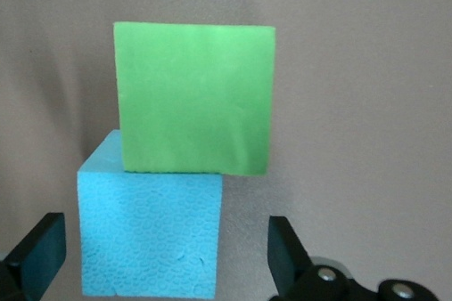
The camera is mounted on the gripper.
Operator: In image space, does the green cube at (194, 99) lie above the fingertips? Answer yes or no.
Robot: Yes.
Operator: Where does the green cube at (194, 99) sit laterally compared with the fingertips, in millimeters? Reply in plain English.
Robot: With respect to the gripper tips, the lateral displacement of the green cube at (194, 99) is 13 mm right.
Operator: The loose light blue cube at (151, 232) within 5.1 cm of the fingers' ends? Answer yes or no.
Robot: yes
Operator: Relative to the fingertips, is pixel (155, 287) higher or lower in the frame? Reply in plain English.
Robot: In the frame, pixel (155, 287) appears lower than the fingertips.
